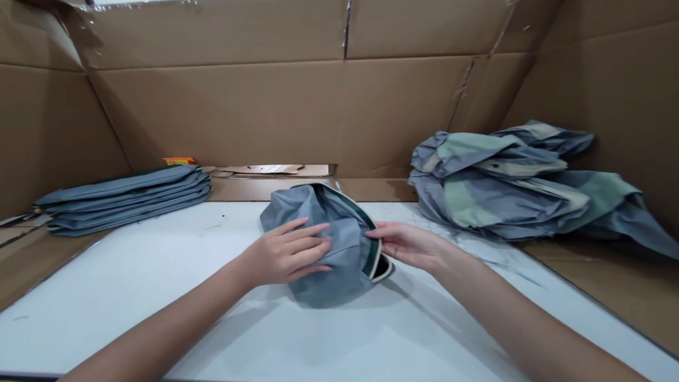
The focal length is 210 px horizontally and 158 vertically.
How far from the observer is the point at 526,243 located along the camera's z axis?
0.481 metres

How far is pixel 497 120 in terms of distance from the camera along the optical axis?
69.6cm

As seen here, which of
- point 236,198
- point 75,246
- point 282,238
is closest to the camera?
point 282,238

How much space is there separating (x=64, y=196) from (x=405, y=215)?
0.745 metres

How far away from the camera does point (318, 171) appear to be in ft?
2.457

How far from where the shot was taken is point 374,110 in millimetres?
603

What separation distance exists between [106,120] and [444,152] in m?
0.929

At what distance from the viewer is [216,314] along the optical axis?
227 millimetres

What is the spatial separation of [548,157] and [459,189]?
15.2 cm

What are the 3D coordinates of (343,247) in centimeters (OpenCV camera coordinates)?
(0.2, 9.0, 27.7)

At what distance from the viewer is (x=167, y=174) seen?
0.449m

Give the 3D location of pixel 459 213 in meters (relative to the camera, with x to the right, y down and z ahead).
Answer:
(0.228, 0.056, 0.499)

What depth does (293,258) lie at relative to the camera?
24.5 centimetres

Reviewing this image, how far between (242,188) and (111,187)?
321 mm

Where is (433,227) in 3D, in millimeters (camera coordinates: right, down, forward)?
(186, 98, 516)

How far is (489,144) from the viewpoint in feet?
1.583

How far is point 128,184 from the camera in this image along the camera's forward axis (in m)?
0.392

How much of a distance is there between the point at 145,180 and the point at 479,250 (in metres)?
0.716

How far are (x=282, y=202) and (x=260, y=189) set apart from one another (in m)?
0.274

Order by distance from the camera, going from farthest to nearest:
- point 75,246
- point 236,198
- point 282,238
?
point 236,198 > point 75,246 > point 282,238

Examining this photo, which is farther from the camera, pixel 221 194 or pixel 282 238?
pixel 221 194

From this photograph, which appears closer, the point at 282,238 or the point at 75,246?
the point at 282,238
